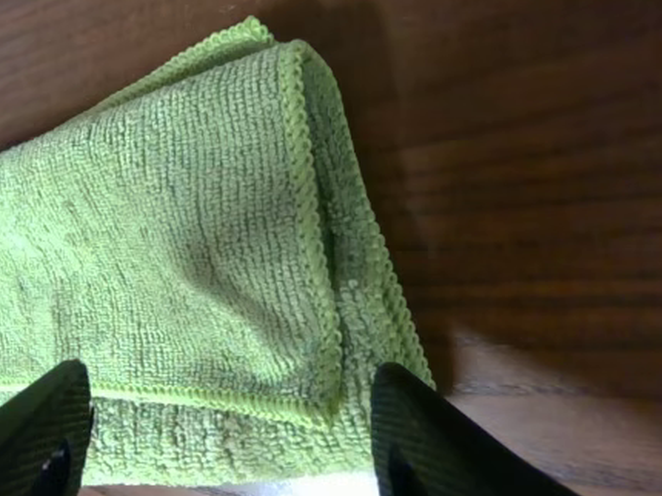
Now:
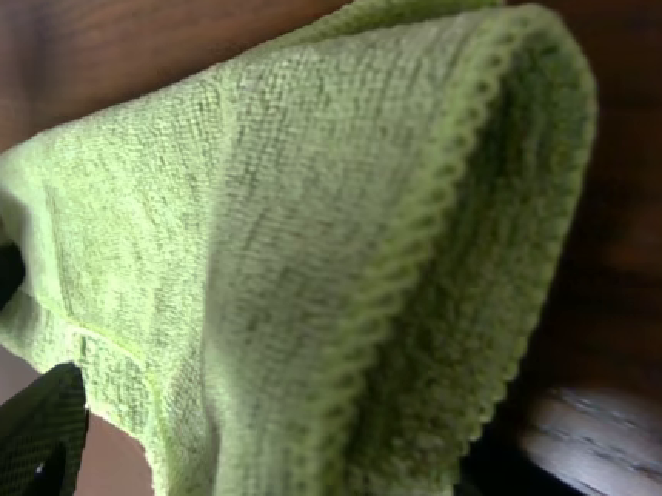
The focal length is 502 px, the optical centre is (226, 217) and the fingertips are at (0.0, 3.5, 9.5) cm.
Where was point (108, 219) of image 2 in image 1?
out of view
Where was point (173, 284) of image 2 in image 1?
[72, 294]
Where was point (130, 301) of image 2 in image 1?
[13, 336]
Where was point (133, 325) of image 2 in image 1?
[20, 357]
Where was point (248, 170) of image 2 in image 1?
[161, 177]
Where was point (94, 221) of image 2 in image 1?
out of view
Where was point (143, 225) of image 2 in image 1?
[29, 255]
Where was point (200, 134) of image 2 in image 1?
[72, 166]
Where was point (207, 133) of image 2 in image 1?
[76, 165]
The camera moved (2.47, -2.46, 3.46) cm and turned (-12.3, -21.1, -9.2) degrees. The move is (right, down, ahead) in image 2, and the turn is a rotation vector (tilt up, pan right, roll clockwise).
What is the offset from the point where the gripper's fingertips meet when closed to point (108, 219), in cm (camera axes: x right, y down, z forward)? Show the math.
In image 1: out of view, so can't triangulate
Depth ≈ 15.9 cm
Right of the camera = (x − centre x) × depth / focal length = (108 − 226) × 15.9 / 502 = -3.7 cm
Down from the camera = (y − centre y) × depth / focal length = (219 − 217) × 15.9 / 502 = 0.1 cm
From the fingertips = (right, down, depth) − fingertips = (-3.7, 0.1, 15.9) − (0.0, 3.5, 9.5) = (-3.7, -3.4, 6.4) cm
If I closed now, would that point be between the fingertips? no
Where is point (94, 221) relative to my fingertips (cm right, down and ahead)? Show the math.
In image 1: out of view, so can't triangulate
Depth ≈ 16.8 cm
Right of the camera = (x − centre x) × depth / focal length = (94 − 226) × 16.8 / 502 = -4.4 cm
Down from the camera = (y − centre y) × depth / focal length = (221 − 217) × 16.8 / 502 = 0.1 cm
From the fingertips = (right, down, depth) − fingertips = (-4.4, 0.1, 16.8) − (0.0, 3.5, 9.5) = (-4.4, -3.4, 7.3) cm
If I closed now, would that point be between the fingertips? no
